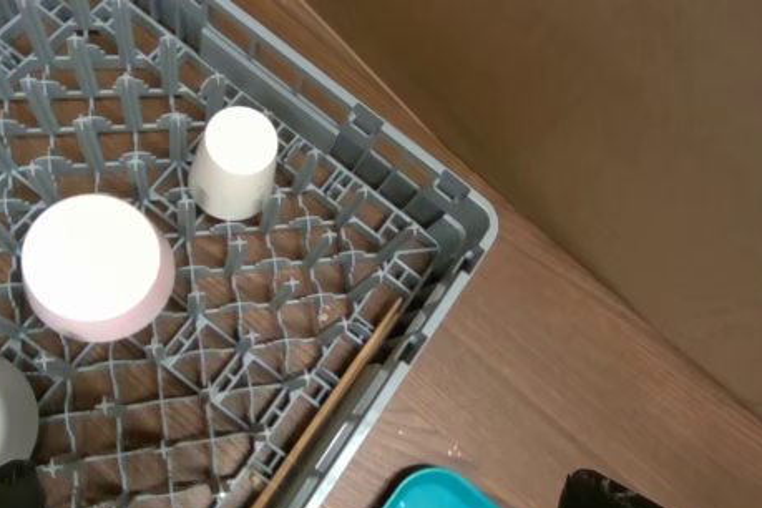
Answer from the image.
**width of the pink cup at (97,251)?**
The pink cup at (97,251) has a width of 11.1 cm.

